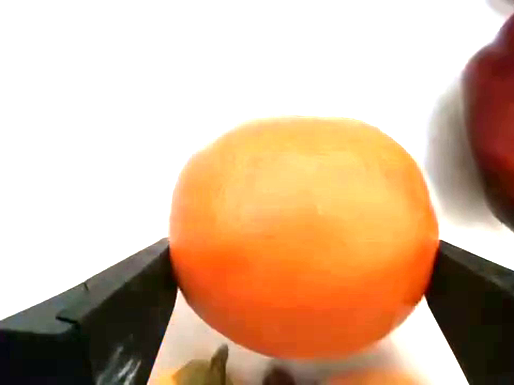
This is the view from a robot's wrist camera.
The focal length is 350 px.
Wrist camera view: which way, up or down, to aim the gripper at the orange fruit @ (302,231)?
Up.

